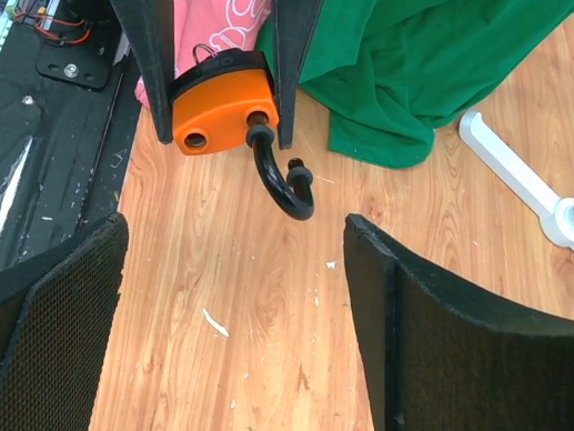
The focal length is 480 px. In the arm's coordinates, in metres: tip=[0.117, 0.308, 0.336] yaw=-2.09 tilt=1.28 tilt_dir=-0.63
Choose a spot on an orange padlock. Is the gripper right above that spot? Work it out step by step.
Orange padlock: pixel (222, 92)
Going straight down, the gripper lands at: (132, 314)
Offset right in the image ≈ 0.000 m
Offset up in the image ≈ 0.059 m
Image right, in the arm's axes = (cos(yaw), sin(yaw)) = (cos(-2.09), sin(-2.09)) = (-0.496, -0.868)
Image up, in the arm's axes = (-sin(yaw), cos(yaw)) = (0.868, -0.496)
Move = offset right × image right + offset up × image up = 0.000 × (-0.496, -0.868) + 0.059 × (0.868, -0.496) = (0.051, -0.029) m
Goal = tip + move = (0.117, 0.308) + (0.051, -0.029) = (0.168, 0.279) m
Length of the move = √(0.051² + (-0.029)²) = 0.059 m
Lined up (within 0.02 m)? 0.059 ≥ 0.02, so no
